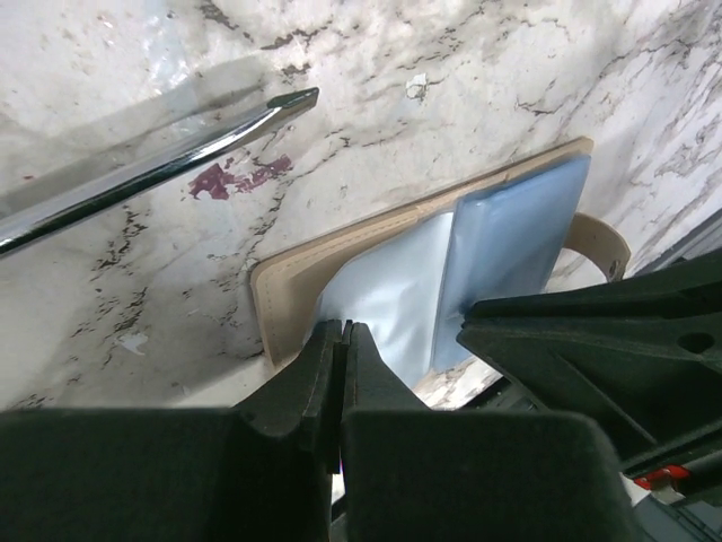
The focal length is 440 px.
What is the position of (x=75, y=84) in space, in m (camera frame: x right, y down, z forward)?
(-0.051, -0.034, 0.076)

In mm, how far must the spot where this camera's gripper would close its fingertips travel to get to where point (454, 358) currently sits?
84

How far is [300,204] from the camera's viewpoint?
0.393ft

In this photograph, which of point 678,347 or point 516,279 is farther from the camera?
point 516,279

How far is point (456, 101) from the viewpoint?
13.3 cm

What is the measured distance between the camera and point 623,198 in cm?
25.8

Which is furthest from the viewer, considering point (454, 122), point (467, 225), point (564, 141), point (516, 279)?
point (516, 279)

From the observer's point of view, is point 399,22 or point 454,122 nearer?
point 399,22

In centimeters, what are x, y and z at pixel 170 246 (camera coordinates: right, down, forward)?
(-4.6, -0.7, 10.4)

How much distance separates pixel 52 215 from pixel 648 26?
21.3cm

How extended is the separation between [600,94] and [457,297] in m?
0.10

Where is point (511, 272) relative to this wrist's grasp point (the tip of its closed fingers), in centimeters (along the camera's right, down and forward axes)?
(7.3, -2.1, 5.1)

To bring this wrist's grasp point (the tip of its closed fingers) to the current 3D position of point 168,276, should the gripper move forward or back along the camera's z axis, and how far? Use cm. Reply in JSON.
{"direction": "back", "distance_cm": 4.1}

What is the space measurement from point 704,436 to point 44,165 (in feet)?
0.65

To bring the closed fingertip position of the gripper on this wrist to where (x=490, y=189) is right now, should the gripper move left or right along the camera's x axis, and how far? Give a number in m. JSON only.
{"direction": "right", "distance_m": 0.054}

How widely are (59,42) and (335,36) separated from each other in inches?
2.13

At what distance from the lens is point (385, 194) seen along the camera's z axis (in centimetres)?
13.7

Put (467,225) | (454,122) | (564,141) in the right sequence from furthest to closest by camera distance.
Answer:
(564,141), (467,225), (454,122)

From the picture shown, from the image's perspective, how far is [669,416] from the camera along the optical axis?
0.517 feet

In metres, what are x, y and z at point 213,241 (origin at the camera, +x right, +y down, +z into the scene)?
(-0.038, -0.009, 0.110)

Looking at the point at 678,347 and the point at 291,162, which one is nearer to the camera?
the point at 291,162

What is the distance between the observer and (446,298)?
0.18 m

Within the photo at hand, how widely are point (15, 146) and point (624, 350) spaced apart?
0.592ft

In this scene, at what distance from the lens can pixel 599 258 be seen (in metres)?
0.22

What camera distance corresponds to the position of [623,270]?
0.21 meters

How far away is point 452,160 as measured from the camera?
0.15 m
